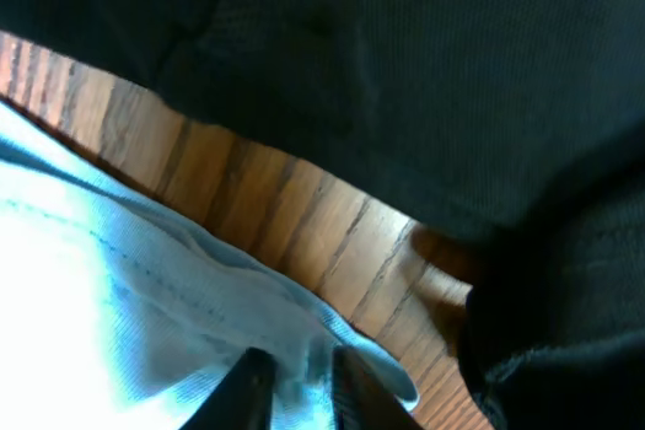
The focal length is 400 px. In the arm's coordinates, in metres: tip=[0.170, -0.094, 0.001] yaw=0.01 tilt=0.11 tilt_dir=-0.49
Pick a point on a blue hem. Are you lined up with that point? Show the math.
Blue hem: pixel (194, 295)
Where the gripper would land: (300, 365)
Gap right in the image ≈ -0.024 m
Gap up in the image ≈ 0.019 m
Image right, in the arm's axes = (cos(yaw), sin(yaw)) = (cos(0.01), sin(0.01)) = (1.000, 0.010)
Image up, in the arm's axes = (-sin(yaw), cos(yaw)) = (-0.010, 1.000)
Move = gap right * image right + gap up * image up = -0.024 * (1.000, 0.010) + 0.019 * (-0.010, 1.000) = (-0.024, 0.019) m
New position = tip + move = (0.170, -0.094) + (-0.024, 0.019) = (0.146, -0.075) m
Distance to move = sqrt((-0.024)^2 + 0.019^2) = 0.031 m
Lined up (within 0.02 m)? 0.031 >= 0.02, so no
